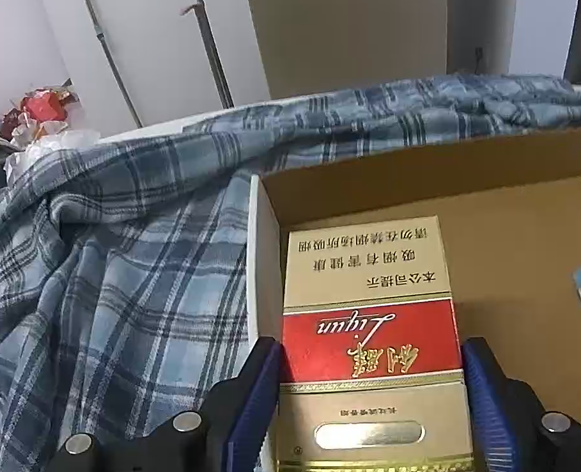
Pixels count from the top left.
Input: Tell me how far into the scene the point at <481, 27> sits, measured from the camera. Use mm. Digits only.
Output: 1174
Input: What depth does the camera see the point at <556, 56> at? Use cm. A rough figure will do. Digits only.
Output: 100
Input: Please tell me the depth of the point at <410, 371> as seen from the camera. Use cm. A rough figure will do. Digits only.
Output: 10
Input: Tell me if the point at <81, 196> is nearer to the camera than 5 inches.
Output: no
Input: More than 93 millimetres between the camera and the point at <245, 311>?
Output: yes
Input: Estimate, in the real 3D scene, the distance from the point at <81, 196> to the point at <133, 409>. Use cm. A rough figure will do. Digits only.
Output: 15
